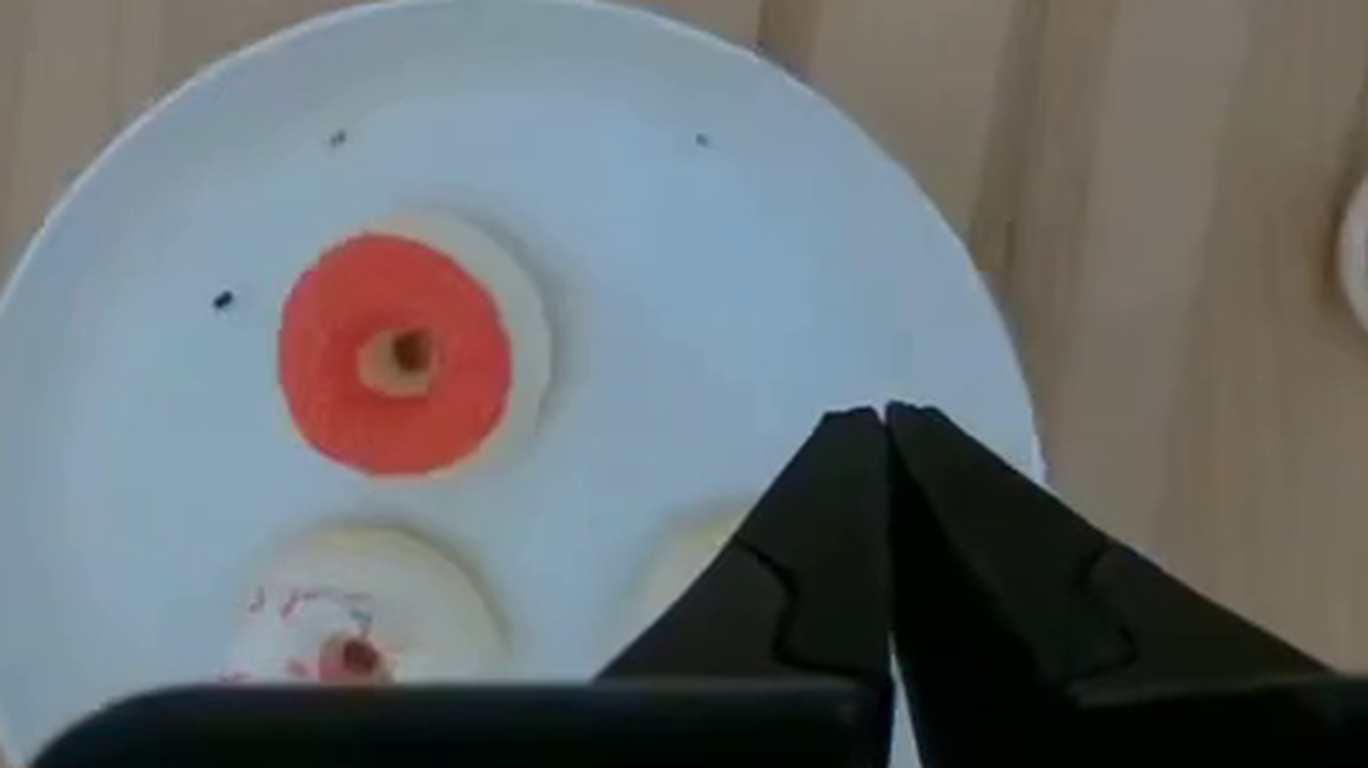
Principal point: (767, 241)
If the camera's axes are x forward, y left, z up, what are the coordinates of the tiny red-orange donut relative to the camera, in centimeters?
19.9, 6.6, -1.9
